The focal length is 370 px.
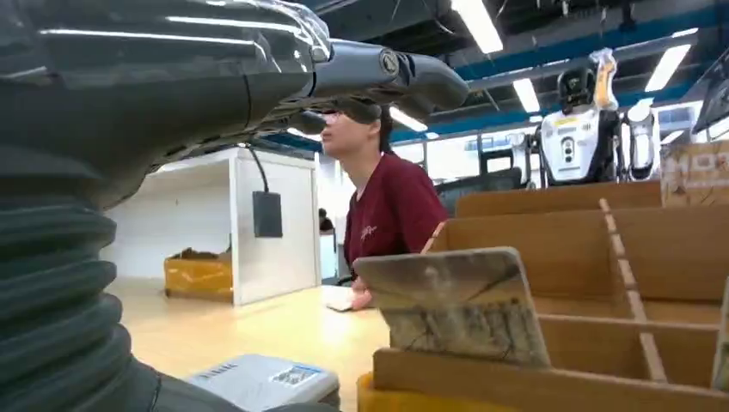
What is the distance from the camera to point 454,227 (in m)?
0.249

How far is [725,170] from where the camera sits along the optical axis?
18.1cm

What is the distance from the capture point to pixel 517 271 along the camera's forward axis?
10.3 cm

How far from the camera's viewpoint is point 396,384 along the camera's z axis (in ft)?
0.465

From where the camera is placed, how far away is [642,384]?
10.4 centimetres

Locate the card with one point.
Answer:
(456, 304)

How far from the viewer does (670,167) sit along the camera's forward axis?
0.193 m
